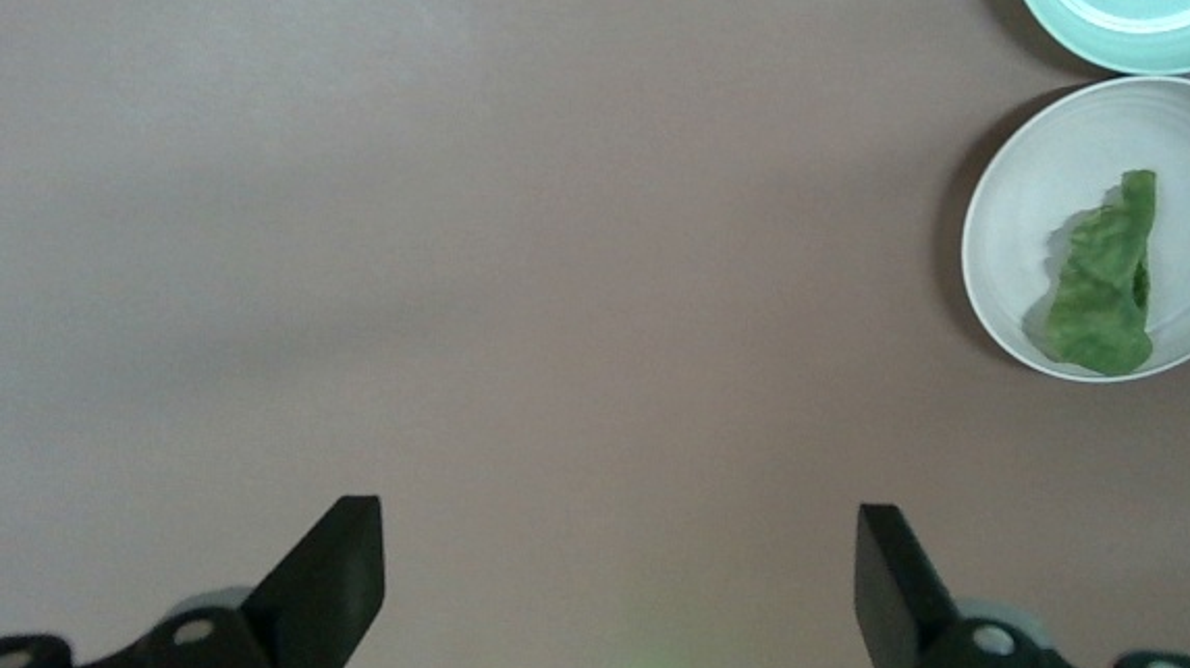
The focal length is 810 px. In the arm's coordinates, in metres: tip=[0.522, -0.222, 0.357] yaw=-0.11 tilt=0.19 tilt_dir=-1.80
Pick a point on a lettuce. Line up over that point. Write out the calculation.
Lettuce: at (1105, 281)
Going straight down, the gripper lands at: (666, 182)
Offset right in the picture ≈ 0.267 m
Offset up in the picture ≈ -0.058 m
Picture right, in the arm's axes = (cos(yaw), sin(yaw)) = (cos(-0.11), sin(-0.11)) = (0.994, -0.110)
Picture up, in the arm's axes = (-sin(yaw), cos(yaw)) = (0.110, 0.994)
Move = offset right × picture right + offset up × picture up = 0.267 × (0.994, -0.110) + (-0.058) × (0.110, 0.994) = (0.259, -0.087) m
New position = tip + move = (0.522, -0.222) + (0.259, -0.087) = (0.781, -0.309) m
Distance to move = √(0.259² + (-0.087)²) = 0.273 m
Lined up to begin with (within 0.02 m)? 0.273 ≥ 0.02, so no
